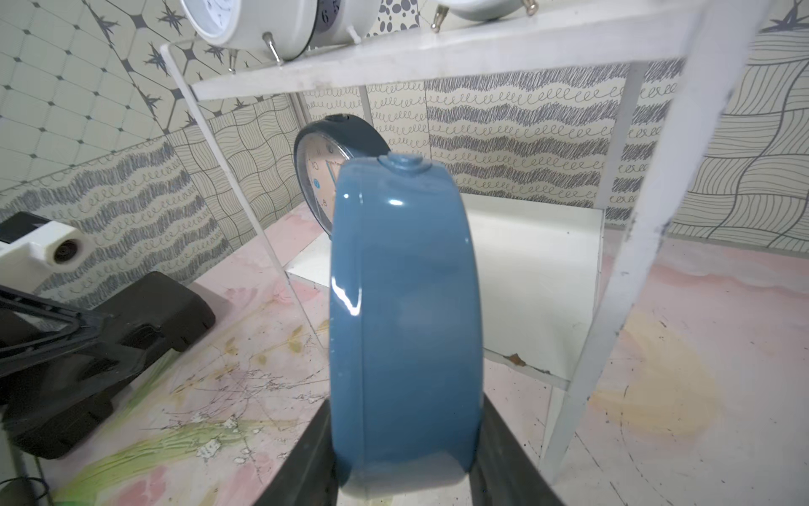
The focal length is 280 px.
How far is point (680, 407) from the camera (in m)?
0.29
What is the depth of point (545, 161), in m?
0.54
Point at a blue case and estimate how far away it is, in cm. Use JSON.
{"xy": [405, 352], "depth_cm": 6.8}
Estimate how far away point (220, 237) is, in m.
0.69
